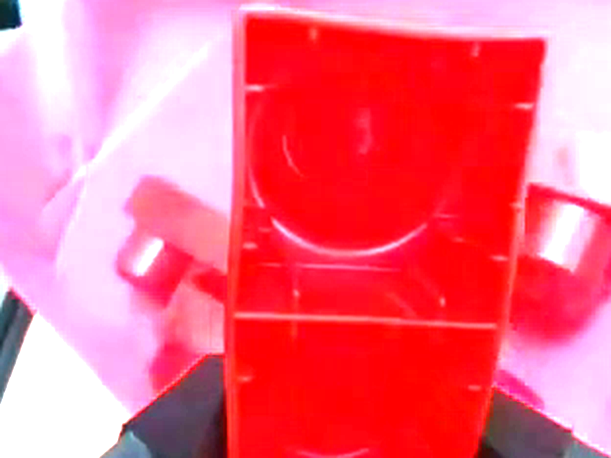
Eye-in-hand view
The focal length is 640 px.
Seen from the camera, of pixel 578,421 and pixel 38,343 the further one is pixel 38,343.
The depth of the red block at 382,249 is 7.5 cm.
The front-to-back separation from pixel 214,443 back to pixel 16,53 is 17.9 cm.
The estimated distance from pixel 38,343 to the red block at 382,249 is 22.5 cm.
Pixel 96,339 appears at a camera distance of 24.5 cm.
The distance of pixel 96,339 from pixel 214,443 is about 18.7 cm.
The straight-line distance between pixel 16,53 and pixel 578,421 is 24.3 cm.
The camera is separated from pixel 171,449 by 6.8 cm.
